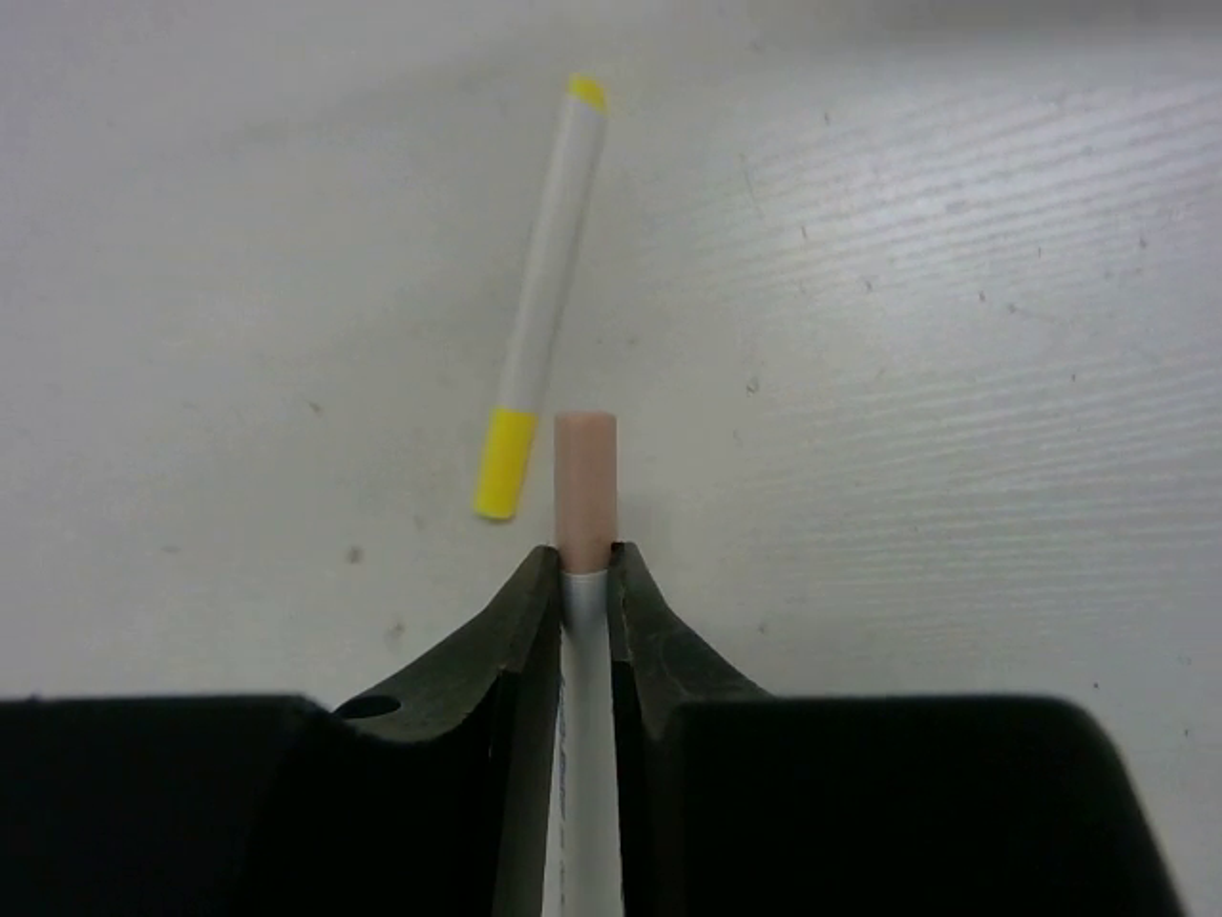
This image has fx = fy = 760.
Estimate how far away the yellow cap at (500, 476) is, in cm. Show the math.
True size ~ 3.1 cm
Edge pixels: (491, 519), (515, 410)
Apparent size = sqrt((515 - 491)**2 + (519 - 410)**2) = 112 px
Distance = focal length * true size / apparent size = 760 * 3.1 / 112 = 21.0 cm
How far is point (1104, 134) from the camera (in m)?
0.177
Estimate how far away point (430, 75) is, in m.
0.220
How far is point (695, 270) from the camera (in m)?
0.202
